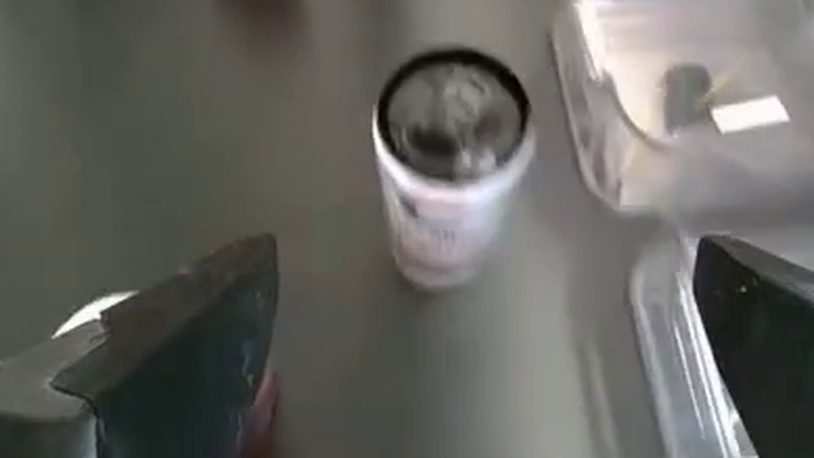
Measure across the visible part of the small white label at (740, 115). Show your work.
True size ≈ 4.6 cm
Opposite edges: (713, 121), (783, 108)
Size in pixels = √((783 - 713)² + (121 - 108)²) = 71 px
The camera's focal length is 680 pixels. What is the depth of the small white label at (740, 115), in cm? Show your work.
Depth = focal length · true size / size in pixels = 680 · 4.6 / 71 = 44.1 cm
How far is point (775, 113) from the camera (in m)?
0.417
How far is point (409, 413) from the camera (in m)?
0.347
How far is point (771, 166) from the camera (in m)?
0.402
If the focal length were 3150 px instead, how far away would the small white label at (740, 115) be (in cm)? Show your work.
Depth = focal length · true size / size in pixels = 3150 · 4.6 / 71 = 204.1 cm
